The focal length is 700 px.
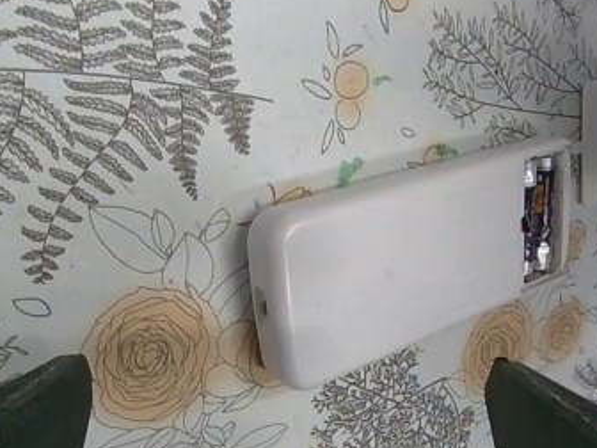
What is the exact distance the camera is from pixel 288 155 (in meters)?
0.20

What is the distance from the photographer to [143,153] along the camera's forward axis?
17.7 cm

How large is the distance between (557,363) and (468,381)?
0.06 meters

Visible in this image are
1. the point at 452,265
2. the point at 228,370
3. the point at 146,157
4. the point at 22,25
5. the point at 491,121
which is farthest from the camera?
the point at 491,121

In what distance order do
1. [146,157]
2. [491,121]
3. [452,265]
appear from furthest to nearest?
[491,121]
[452,265]
[146,157]

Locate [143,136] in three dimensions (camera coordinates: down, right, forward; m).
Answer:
(-0.022, -0.039, 0.176)

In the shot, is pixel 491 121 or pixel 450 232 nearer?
pixel 450 232

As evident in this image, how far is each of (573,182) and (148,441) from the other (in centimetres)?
19.2

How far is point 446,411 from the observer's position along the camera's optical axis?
0.26 metres

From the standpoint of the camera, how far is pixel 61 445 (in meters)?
0.13

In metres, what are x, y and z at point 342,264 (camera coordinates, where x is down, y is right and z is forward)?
(0.011, 0.012, 0.196)

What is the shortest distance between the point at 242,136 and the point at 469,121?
8.9 centimetres

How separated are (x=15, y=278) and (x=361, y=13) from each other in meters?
0.12

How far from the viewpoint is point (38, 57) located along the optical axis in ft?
0.52

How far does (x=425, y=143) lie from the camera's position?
0.23 metres

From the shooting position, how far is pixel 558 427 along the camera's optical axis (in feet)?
0.36

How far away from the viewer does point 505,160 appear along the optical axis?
23.2cm

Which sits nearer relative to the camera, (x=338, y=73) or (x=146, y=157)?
(x=146, y=157)

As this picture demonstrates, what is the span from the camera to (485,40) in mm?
239

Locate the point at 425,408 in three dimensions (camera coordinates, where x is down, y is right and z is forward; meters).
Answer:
(0.068, 0.047, 0.254)

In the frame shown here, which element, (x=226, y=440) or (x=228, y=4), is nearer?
(x=228, y=4)

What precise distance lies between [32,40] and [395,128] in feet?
0.36

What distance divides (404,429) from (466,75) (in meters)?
0.13
